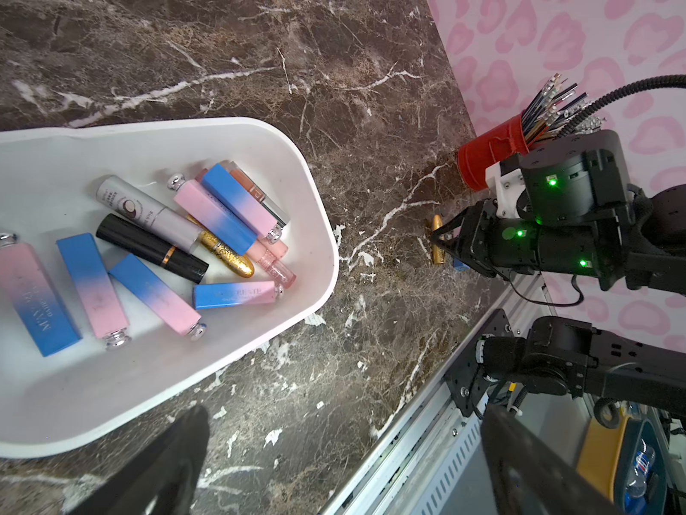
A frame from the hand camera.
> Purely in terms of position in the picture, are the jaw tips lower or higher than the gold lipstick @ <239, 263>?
lower
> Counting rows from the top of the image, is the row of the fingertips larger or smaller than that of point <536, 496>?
smaller
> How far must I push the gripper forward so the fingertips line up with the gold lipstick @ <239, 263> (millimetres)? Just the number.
171
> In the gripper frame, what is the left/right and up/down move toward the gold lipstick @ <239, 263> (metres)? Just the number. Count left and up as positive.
0.097, -0.037
